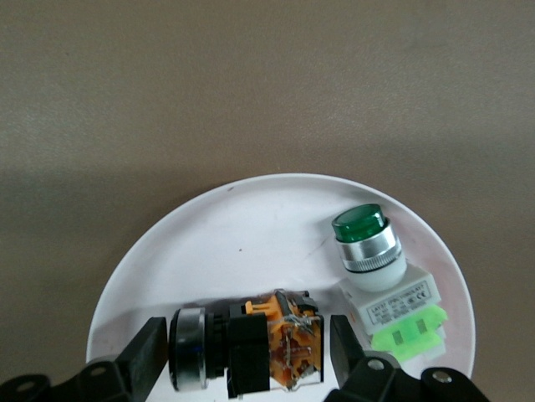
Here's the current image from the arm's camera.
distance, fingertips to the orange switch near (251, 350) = 2.7 centimeters.
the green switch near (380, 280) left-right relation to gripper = Right.
